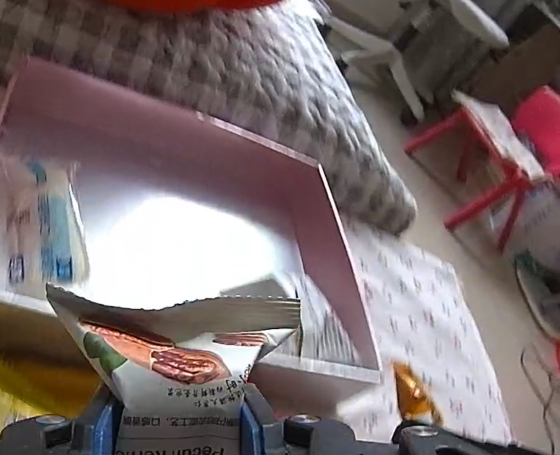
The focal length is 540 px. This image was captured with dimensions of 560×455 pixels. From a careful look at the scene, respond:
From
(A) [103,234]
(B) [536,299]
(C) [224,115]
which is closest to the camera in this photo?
(A) [103,234]

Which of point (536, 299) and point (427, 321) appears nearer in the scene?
point (427, 321)

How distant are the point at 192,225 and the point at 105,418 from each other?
0.275 metres

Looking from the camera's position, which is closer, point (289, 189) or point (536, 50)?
point (289, 189)

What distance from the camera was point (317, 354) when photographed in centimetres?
31.7

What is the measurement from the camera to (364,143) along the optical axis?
1.711 feet

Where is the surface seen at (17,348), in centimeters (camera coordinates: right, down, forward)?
(-12.4, 5.7, 23.1)

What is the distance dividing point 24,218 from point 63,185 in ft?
0.119

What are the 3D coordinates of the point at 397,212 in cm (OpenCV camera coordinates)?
(12.4, -1.7, 55.7)

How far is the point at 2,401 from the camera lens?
0.199 meters

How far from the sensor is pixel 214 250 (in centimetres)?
37.4

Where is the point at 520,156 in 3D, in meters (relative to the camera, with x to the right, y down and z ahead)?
(0.748, -0.224, 1.536)

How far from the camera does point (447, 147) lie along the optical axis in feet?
6.637

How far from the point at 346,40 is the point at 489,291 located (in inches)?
44.49

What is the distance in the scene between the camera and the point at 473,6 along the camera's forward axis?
163.1cm

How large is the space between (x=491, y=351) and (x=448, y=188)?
65.6cm

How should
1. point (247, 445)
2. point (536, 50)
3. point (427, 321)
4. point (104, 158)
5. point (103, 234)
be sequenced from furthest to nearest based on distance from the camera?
point (536, 50), point (427, 321), point (104, 158), point (103, 234), point (247, 445)

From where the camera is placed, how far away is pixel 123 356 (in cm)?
12.6

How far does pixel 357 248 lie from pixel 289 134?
122 millimetres

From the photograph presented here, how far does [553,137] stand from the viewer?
158.7cm

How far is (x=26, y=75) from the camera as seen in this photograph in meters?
0.330

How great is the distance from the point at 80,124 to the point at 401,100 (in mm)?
1872

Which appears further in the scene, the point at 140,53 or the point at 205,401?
the point at 140,53
